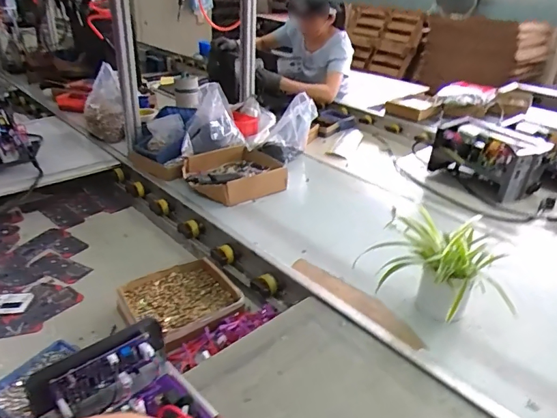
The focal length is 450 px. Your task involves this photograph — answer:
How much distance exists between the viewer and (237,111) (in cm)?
163.1

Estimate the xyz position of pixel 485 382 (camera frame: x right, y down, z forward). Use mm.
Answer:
(329, 276, 710)

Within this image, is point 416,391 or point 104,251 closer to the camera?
point 416,391

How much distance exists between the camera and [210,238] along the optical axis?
44.56 inches

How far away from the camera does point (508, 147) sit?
52.96 inches

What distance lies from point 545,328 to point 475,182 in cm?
68.4

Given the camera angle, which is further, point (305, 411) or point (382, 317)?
point (382, 317)

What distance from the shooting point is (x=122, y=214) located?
4.308ft

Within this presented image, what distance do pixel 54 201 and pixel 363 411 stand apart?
110.9cm

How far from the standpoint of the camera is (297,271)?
37.68 inches

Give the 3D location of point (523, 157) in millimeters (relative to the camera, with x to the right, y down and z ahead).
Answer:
(689, -145, 1254)

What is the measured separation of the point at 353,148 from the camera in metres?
2.00

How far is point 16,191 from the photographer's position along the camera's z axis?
132.6 cm

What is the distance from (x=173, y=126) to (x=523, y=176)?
1.06m

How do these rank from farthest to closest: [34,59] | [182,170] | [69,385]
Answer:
[34,59] > [182,170] > [69,385]

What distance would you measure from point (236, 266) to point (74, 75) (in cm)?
150.8

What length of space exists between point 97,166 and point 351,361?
1065mm

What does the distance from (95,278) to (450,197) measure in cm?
102.9

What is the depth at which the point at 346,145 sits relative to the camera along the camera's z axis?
2003 mm

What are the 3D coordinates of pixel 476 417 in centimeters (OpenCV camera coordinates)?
(29.3, 30.9, 66.1)

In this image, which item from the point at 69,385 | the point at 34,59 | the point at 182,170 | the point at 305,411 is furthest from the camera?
the point at 34,59

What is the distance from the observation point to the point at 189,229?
1.16 metres

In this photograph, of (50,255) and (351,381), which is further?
(50,255)
